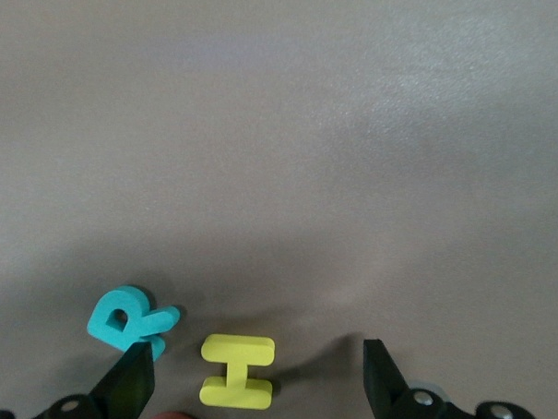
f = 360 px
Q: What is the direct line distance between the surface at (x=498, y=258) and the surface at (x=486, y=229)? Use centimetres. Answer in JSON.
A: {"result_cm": 1.4}
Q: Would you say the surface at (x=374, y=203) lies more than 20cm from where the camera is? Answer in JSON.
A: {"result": false}
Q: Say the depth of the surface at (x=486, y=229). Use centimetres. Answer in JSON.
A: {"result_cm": 15.4}
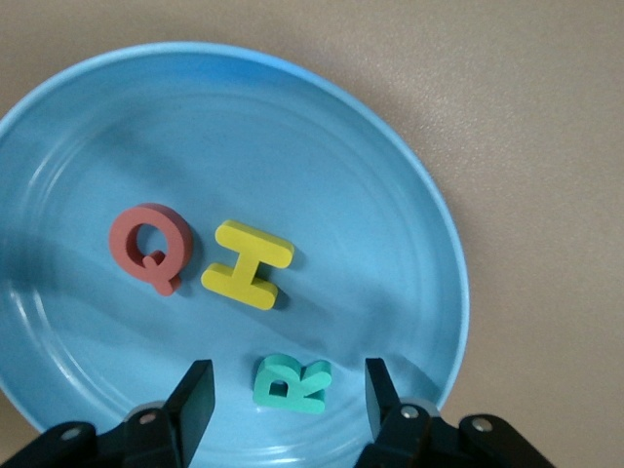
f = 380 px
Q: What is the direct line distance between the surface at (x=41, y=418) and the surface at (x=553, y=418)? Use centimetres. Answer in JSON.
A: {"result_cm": 23.4}
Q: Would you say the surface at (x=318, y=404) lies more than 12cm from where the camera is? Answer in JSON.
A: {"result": true}
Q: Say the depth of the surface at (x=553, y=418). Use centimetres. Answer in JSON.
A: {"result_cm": 17.6}
